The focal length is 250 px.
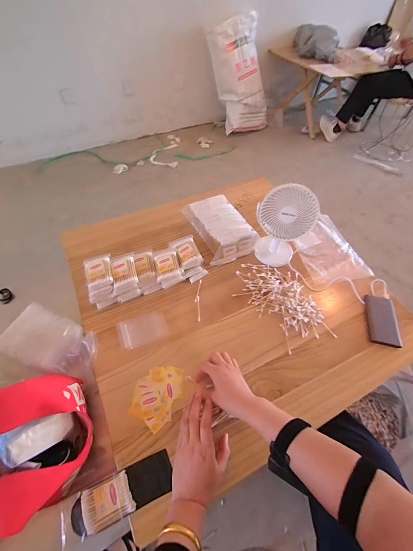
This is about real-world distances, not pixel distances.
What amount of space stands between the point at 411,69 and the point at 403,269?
1638 mm

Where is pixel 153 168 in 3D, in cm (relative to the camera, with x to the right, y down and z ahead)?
(-40.7, -82.0, 189.8)

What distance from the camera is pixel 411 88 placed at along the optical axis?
1948 millimetres

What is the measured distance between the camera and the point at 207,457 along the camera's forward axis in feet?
1.371

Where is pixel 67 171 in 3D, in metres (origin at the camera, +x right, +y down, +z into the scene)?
(-0.937, -0.705, 1.669)

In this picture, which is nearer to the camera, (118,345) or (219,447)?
(219,447)

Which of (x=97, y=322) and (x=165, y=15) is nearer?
(x=97, y=322)

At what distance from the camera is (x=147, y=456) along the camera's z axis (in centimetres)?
46.5

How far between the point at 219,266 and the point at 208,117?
2071 millimetres

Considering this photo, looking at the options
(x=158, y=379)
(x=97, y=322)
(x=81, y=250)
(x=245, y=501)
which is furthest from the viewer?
(x=245, y=501)

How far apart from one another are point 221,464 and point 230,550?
614 millimetres

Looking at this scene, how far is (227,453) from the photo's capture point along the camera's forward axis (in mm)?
454

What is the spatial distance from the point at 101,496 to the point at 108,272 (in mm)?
428

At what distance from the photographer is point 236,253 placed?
72.8 centimetres

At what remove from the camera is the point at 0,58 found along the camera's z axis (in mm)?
1438

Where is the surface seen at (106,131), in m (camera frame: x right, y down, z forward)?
(-0.762, -1.098, 1.882)

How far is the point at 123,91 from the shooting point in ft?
5.941

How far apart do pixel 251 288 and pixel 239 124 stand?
6.976ft

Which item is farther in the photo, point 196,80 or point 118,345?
point 196,80

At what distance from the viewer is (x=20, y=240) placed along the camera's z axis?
1.271 meters

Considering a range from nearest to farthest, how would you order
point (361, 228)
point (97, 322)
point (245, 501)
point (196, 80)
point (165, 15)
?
point (97, 322)
point (245, 501)
point (361, 228)
point (165, 15)
point (196, 80)

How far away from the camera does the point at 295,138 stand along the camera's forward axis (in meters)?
2.199

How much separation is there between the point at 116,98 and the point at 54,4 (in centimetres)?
52.0
